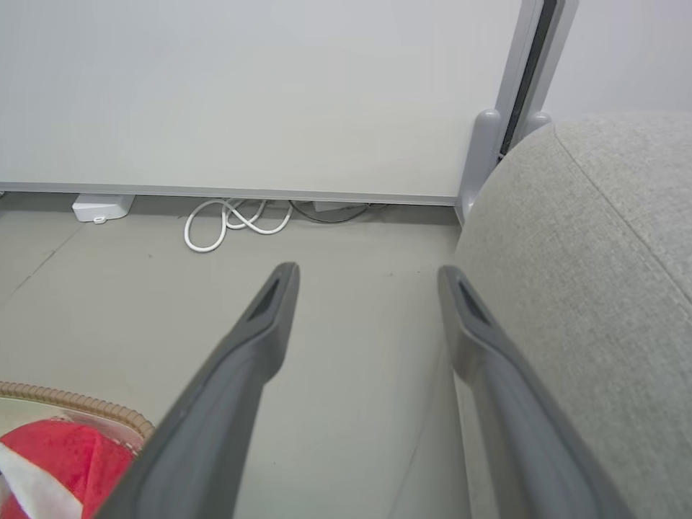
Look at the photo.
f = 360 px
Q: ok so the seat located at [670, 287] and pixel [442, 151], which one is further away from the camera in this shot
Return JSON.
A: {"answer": "pixel [442, 151]"}
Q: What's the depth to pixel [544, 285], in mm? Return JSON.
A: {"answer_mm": 190}
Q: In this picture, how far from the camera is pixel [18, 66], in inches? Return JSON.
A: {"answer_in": 20.8}
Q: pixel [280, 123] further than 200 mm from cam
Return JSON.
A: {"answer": true}
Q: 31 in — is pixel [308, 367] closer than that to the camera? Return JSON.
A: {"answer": true}
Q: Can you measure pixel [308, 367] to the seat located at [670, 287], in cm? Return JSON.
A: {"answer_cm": 41.5}
